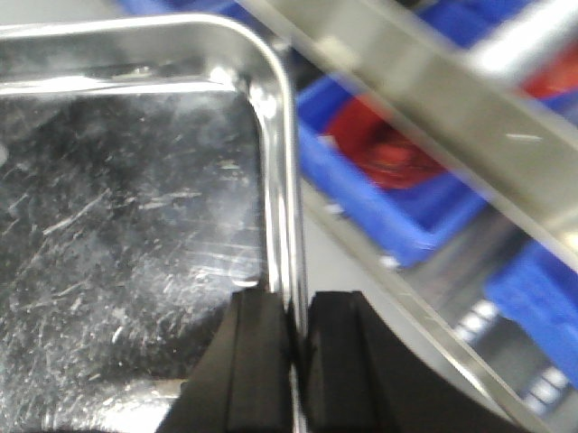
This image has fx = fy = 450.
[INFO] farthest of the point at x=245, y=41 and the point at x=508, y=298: The point at x=508, y=298
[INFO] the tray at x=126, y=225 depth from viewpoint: 14.8 cm
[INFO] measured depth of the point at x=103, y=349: 14.4 cm
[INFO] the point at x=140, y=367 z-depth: 14.2 cm
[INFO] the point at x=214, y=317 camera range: 14.5 cm
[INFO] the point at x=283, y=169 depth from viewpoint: 14.9 cm
